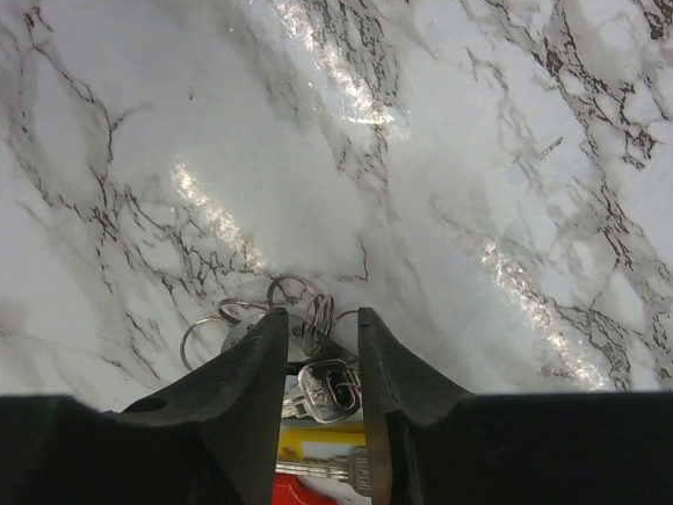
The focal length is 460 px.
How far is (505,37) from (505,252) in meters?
0.07

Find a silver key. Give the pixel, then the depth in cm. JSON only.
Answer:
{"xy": [334, 388], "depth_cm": 16.9}

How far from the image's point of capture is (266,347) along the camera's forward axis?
0.346 feet

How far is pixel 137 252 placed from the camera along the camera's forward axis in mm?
179

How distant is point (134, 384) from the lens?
189 millimetres

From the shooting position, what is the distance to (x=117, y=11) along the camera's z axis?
164 mm

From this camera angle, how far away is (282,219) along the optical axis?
0.17m

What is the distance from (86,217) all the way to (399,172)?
0.12 metres

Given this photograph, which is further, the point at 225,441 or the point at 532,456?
the point at 225,441

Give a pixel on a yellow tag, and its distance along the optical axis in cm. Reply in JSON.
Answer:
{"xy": [319, 445], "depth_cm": 17.9}

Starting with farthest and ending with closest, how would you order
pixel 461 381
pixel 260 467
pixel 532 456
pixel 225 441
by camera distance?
pixel 461 381 > pixel 260 467 > pixel 225 441 > pixel 532 456

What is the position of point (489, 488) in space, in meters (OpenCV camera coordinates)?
(0.010, 0.016, 0.030)

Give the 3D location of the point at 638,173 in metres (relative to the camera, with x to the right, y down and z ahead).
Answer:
(0.105, -0.027, 0.156)

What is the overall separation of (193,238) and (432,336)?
0.10 metres

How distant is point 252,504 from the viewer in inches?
3.32

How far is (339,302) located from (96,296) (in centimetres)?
9.9

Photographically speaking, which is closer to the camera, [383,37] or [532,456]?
[532,456]

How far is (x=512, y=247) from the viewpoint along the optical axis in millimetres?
165

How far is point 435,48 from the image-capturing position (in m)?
0.16

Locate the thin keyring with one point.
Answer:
(292, 288)
